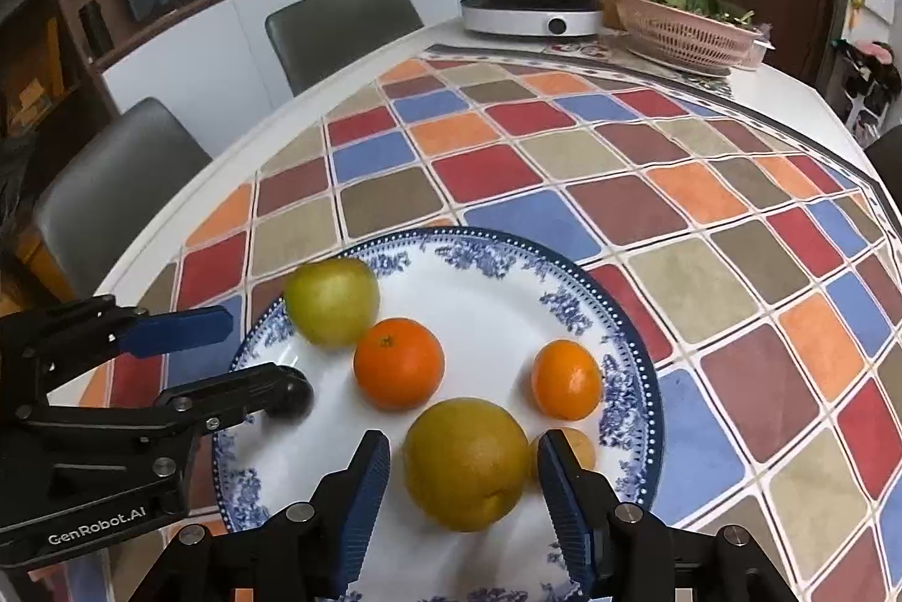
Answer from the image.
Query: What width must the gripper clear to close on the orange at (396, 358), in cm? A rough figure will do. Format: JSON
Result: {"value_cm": 4}
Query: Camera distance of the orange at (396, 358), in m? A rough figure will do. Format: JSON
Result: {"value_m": 0.16}
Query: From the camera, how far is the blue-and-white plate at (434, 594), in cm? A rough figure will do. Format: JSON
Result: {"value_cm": 13}
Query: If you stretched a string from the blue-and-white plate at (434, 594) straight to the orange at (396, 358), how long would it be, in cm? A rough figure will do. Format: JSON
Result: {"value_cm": 10}
